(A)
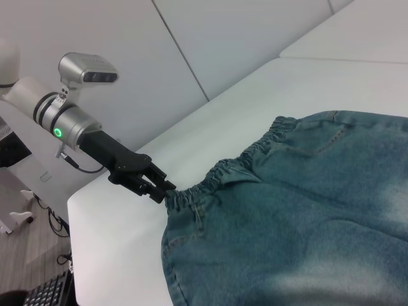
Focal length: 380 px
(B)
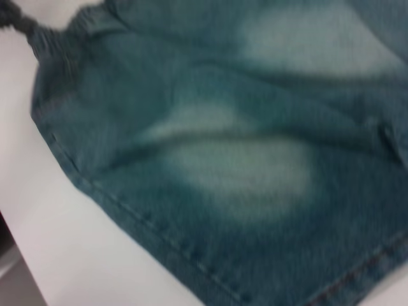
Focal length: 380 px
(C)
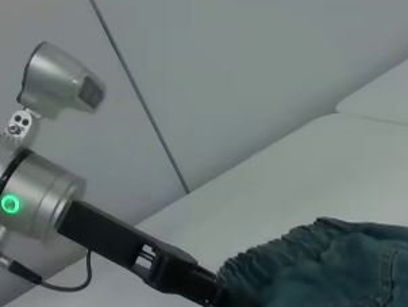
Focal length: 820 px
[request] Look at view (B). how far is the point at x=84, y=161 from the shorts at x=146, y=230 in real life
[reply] 13.0cm
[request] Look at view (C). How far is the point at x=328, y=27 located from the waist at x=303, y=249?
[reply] 41.1cm
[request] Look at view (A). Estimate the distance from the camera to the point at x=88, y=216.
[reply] 73.4cm
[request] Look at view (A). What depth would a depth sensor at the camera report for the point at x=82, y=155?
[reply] 91.0cm
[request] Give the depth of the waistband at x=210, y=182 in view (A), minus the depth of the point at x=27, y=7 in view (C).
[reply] -27.1cm
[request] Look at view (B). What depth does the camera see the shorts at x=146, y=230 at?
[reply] 34.5cm
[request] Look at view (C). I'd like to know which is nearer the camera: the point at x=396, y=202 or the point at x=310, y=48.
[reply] the point at x=396, y=202
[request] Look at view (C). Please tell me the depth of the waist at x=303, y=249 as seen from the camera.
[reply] 62.4cm
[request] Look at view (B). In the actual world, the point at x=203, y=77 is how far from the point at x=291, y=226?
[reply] 19.2cm
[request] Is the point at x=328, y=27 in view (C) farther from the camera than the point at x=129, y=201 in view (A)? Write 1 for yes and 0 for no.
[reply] 1
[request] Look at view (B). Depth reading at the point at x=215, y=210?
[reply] 32.4cm
